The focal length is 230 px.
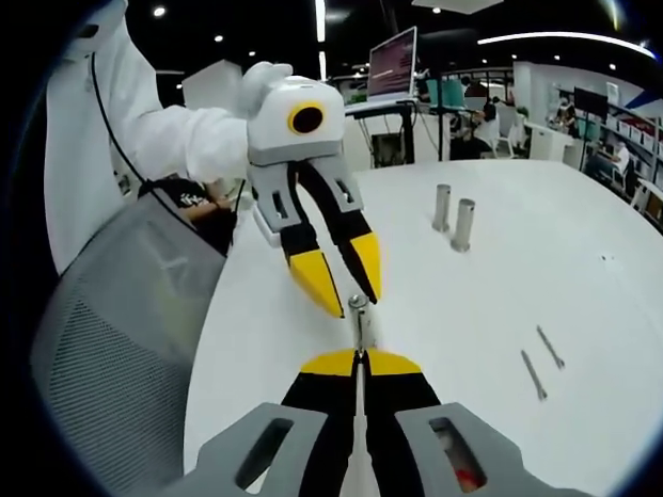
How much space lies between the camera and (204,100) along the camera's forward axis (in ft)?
11.205

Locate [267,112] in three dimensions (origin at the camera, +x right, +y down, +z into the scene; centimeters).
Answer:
(-4.6, -9.3, 13.1)

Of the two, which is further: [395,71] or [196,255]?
[395,71]

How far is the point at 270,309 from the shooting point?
0.777ft

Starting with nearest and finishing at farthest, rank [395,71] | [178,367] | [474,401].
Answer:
[474,401] → [178,367] → [395,71]

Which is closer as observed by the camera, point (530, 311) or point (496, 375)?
point (496, 375)

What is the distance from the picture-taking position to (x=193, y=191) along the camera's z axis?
36.03 inches

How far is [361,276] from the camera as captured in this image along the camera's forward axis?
0.155m

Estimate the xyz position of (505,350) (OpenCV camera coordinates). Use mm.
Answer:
(148, 89, 138)

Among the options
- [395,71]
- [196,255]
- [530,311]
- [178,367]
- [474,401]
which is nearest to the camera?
[474,401]

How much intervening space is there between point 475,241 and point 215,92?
5.181 meters

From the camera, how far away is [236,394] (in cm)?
15.8

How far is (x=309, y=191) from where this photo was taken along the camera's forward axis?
0.193 m

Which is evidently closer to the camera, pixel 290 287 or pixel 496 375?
pixel 496 375

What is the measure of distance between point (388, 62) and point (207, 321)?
0.845 meters

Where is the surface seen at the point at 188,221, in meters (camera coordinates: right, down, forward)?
(-0.232, -0.044, 0.313)

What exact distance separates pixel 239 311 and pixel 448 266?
249mm

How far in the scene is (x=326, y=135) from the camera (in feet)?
0.521

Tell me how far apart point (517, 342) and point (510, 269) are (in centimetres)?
10.4

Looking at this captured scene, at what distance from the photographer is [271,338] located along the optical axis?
0.674ft

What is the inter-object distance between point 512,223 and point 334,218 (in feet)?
1.005

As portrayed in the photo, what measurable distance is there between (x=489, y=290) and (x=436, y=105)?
1.877 metres

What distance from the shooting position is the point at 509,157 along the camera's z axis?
167.9cm
